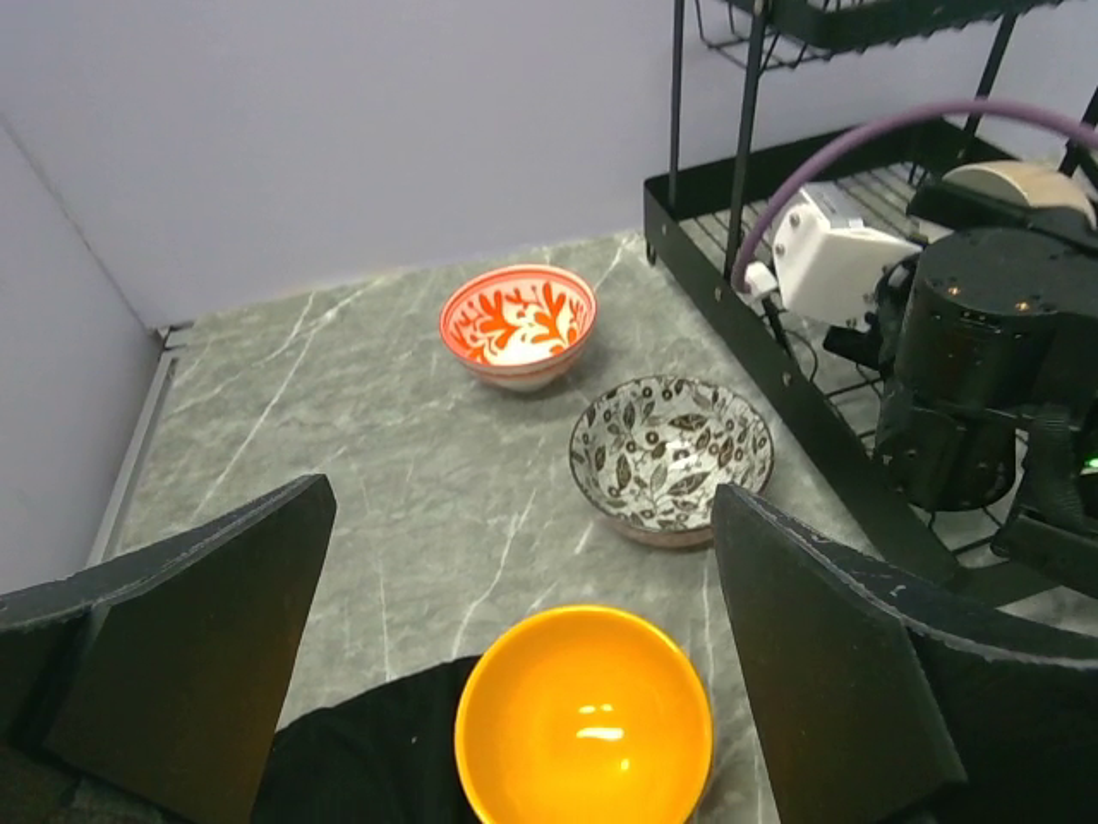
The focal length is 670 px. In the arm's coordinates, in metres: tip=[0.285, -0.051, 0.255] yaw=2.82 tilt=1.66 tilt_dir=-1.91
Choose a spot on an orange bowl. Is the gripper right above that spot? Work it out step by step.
Orange bowl: at (584, 723)
Spot straight below the gripper: (588, 789)
Gap right in the image ≈ -0.001 m
Gap up in the image ≈ 0.029 m
Image right, in the arm's axes = (cos(yaw), sin(yaw)) = (cos(2.82), sin(2.82)) = (-0.949, 0.316)
Image up, in the arm's axes = (-sin(yaw), cos(yaw)) = (-0.316, -0.949)
Move = gap right × image right + gap up × image up = -0.001 × (-0.949, 0.316) + 0.029 × (-0.316, -0.949) = (-0.008, -0.028) m
New position = tip + move = (0.285, -0.051) + (-0.008, -0.028) = (0.277, -0.079) m
Length of the move = √((-0.008)² + (-0.028)²) = 0.029 m
Lined up (within 0.02 m)? 0.029 ≥ 0.02, so no
